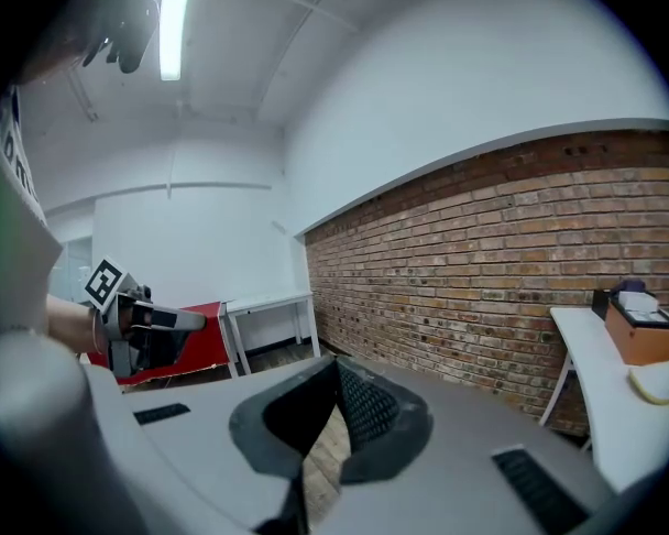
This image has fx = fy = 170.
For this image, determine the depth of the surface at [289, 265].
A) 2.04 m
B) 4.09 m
A
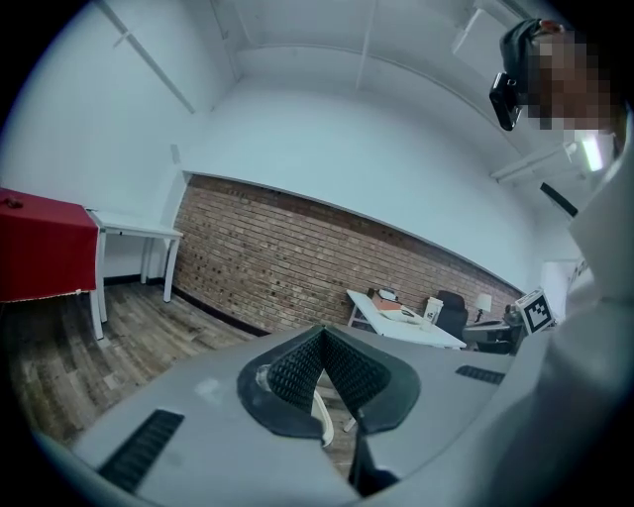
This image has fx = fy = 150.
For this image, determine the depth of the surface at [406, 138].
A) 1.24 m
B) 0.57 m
A
